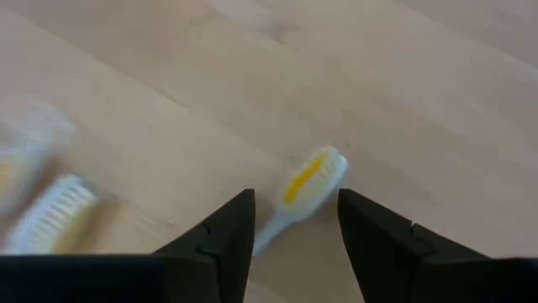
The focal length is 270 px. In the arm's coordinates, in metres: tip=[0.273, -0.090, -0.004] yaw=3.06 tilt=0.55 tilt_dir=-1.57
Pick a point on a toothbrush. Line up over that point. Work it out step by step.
Toothbrush: at (314, 183)
Going straight down, the gripper lands at: (296, 198)
Error right in the image ≈ 0.008 m
Error up in the image ≈ 0.006 m
Image right, in the arm's axes = (cos(yaw), sin(yaw)) = (cos(3.06), sin(3.06)) = (-0.997, 0.082)
Image up, in the arm's axes = (-sin(yaw), cos(yaw)) = (-0.082, -0.997)
Move = error right × image right + error up × image up = 0.008 × (-0.997, 0.082) + 0.006 × (-0.082, -0.997) = (-0.008, -0.005) m
Goal = tip + move = (0.273, -0.090) + (-0.008, -0.005) = (0.265, -0.095) m
Length of the move = √((-0.008)² + (-0.005)²) = 0.009 m
Lined up to begin with (within 0.02 m)? 0.009 < 0.02, so yes
